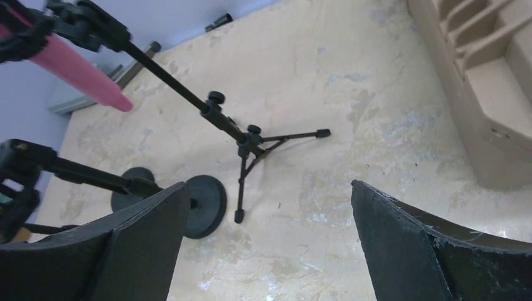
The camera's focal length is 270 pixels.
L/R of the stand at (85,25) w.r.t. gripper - Left
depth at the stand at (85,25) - 19.6 cm
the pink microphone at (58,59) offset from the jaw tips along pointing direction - 15.3 cm
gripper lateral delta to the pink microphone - 19.6 cm to the left
